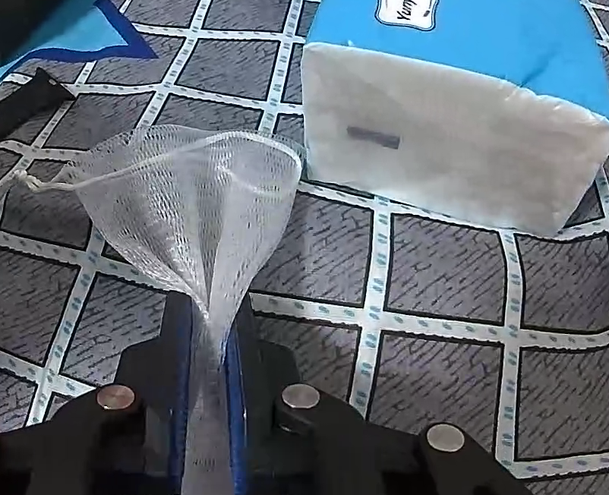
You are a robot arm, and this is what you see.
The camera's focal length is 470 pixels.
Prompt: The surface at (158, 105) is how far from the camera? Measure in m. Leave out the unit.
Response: 0.164

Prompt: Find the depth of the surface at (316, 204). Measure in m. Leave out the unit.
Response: 0.143

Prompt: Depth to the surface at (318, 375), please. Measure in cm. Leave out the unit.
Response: 12.2

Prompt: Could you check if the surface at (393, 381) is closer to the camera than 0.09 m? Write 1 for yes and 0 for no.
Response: 0

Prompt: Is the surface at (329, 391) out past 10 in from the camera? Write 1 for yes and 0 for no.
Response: 0

